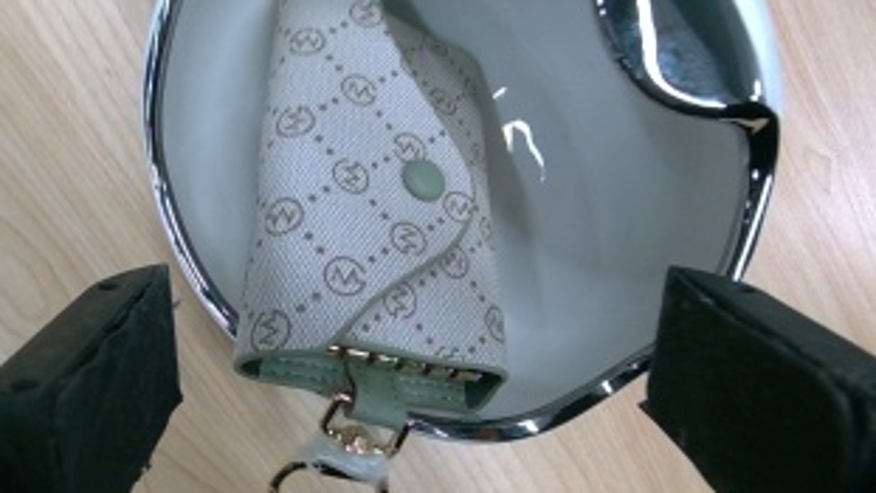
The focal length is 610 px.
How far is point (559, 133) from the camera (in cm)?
16.5
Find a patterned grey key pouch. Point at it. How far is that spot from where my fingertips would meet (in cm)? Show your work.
Where the fingertips would meet: at (408, 294), depth ~ 11.2 cm
Patterned grey key pouch: at (370, 314), depth ~ 12.2 cm
Forward = object depth - fingertip depth = 12.2 - 11.2 = 1.0 cm
Right of the fingertips ~ -0.7 cm
Down from the fingertips ~ 0.5 cm
Total distance = sqrt(forward**2 + right**2 + down**2) = sqrt(1.0**2 + (-0.7)**2 + 0.5**2) = 1.3 cm
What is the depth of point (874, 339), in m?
0.27
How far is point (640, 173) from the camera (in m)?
0.15
